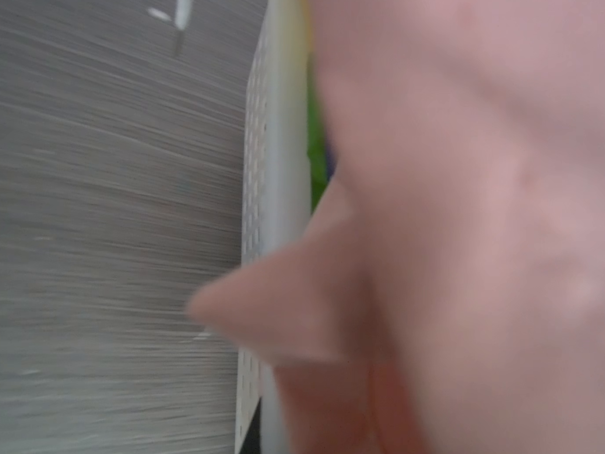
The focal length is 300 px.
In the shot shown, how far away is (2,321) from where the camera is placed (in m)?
0.14

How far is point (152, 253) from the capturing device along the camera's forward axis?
0.18 meters

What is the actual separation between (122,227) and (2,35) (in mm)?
120

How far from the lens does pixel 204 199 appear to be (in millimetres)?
196

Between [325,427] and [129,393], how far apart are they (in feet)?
0.43

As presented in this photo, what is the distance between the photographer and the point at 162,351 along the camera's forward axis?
167 mm

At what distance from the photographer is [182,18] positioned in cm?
21.7

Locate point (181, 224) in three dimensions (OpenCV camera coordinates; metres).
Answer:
(-0.077, -0.001, 0.187)

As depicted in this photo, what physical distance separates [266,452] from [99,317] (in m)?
0.14

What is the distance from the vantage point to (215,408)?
173 millimetres

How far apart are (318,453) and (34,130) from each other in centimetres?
20.8

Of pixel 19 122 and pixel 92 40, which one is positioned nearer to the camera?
pixel 19 122

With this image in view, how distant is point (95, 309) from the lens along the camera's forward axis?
15.8 centimetres

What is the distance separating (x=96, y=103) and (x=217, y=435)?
0.663 ft

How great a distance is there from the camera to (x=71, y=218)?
6.39 inches

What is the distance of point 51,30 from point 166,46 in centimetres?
6.4

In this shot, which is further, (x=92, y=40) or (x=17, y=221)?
(x=92, y=40)

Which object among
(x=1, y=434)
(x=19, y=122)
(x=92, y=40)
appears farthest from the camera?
(x=92, y=40)

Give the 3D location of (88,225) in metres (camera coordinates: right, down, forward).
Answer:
(-0.122, -0.001, 0.165)

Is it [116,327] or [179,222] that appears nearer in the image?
[116,327]

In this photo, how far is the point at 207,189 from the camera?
199 mm

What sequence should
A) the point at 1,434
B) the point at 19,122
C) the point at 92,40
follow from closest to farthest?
1. the point at 1,434
2. the point at 19,122
3. the point at 92,40

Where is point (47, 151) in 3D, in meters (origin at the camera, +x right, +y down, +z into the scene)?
(-0.144, -0.040, 0.164)
